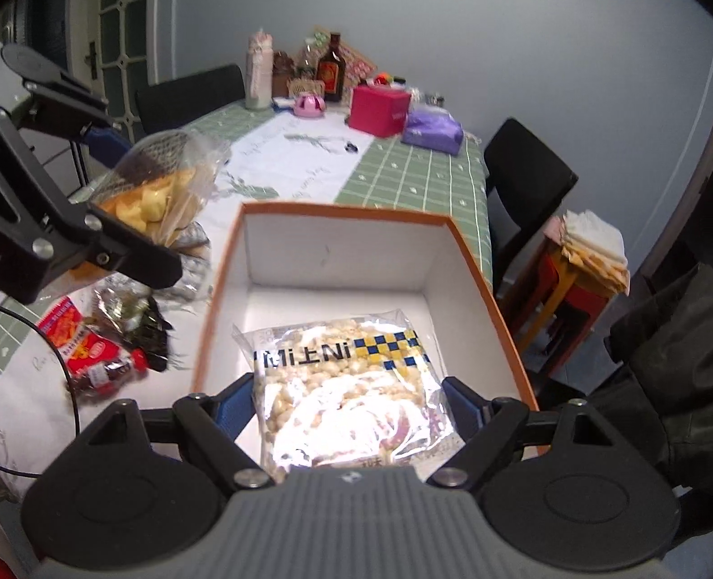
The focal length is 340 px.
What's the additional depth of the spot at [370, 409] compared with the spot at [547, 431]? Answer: Approximately 1.5 inches
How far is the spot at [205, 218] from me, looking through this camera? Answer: Approximately 18.9 inches
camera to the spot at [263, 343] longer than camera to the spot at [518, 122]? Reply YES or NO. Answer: NO
